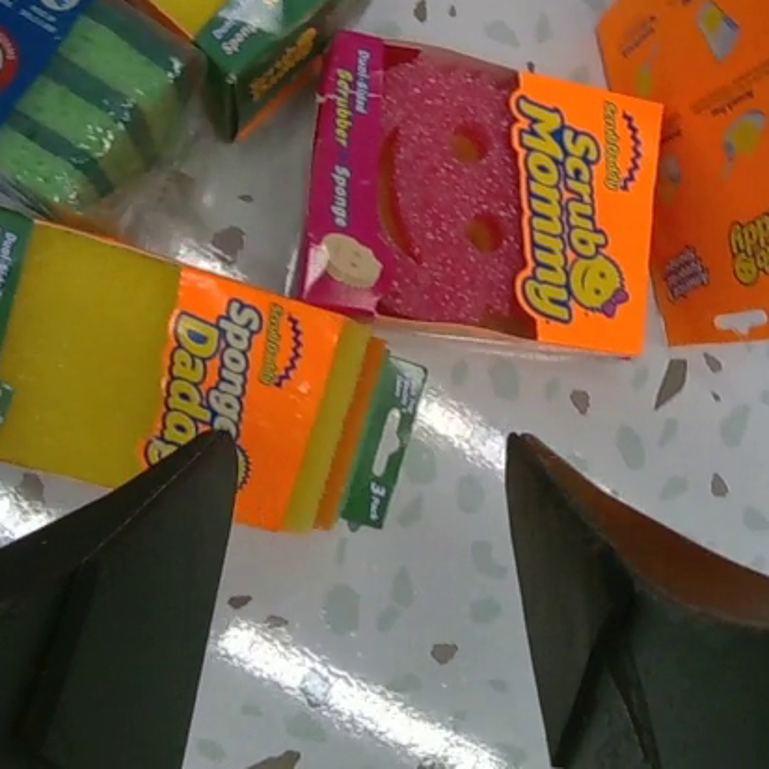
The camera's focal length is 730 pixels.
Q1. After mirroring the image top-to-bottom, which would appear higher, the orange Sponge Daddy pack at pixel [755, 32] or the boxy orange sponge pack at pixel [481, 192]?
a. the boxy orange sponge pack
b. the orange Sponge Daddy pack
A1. a.

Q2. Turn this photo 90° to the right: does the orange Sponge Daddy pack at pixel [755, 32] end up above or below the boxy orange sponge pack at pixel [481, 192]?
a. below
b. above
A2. a.

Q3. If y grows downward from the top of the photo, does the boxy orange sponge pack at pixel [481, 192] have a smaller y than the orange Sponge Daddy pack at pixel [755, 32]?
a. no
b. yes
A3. a.

